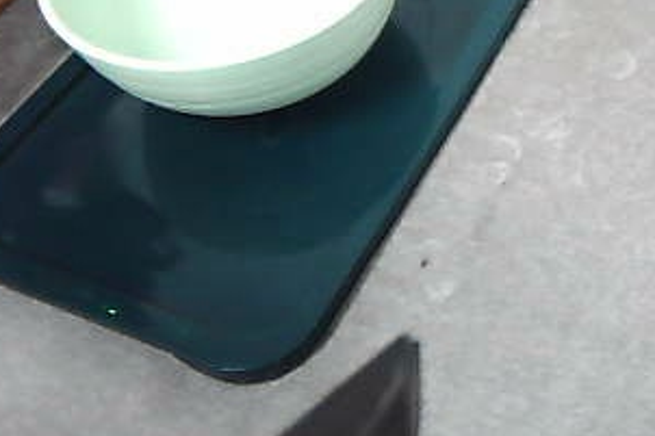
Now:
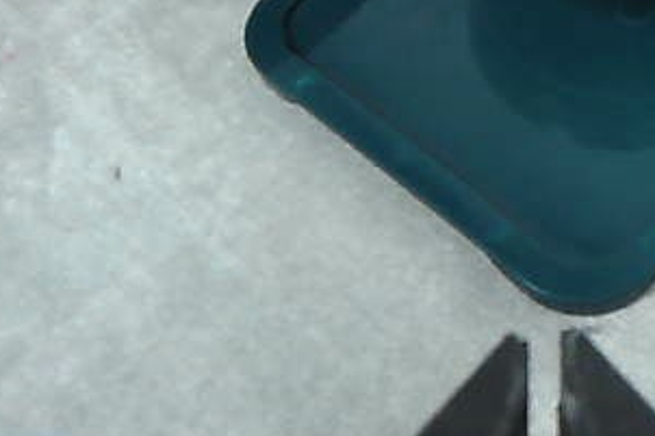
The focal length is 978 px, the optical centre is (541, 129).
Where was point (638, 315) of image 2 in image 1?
[314, 367]
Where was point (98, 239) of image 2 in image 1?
out of view
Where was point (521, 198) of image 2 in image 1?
[199, 301]
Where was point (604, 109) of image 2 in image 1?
[259, 214]
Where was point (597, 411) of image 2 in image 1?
on the gripper
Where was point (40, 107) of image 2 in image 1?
out of view
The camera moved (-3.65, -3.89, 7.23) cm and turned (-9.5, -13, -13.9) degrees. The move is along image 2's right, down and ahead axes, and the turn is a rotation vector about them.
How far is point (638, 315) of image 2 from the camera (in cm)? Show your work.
Same point in image 1: (314, 367)
Lens distortion: small
Without the rotation = (314, 367) rotated by (9.5, 13, 13.9) degrees = (512, 165)
Parallax in y = 165 - 315 = -150 px
Pixels from centre = 165 - 129 = 36 px
Depth = (focal length * move down - pixels from centre * move ahead) / parallax = (978 * (-3.89) - 36 * 7.23) / (-150) = (-3804.42 - 260.28) / (-150) = -4064.7 / (-150) = 27.1 cm
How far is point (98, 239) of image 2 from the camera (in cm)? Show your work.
Same point in image 1: out of view, so can't triangulate
Estimated depth ~ 29.6 cm
